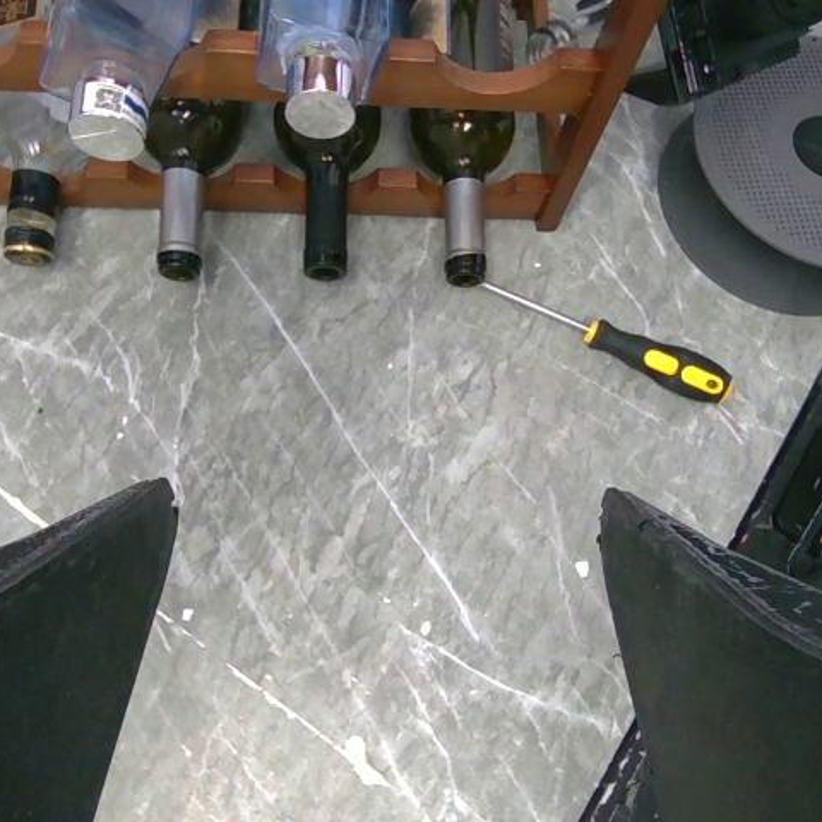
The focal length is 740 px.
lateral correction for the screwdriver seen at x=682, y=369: Right.
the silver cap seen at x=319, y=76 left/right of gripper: Left.
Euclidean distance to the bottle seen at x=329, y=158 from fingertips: 39.4 cm.
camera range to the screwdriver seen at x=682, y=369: 49.1 cm.
